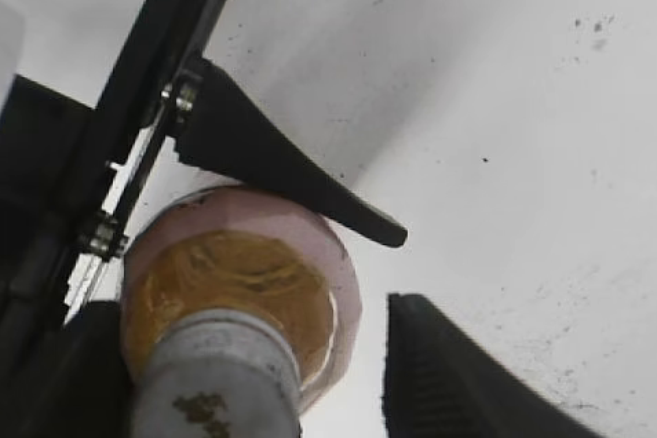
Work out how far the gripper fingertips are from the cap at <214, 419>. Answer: 1.5 cm
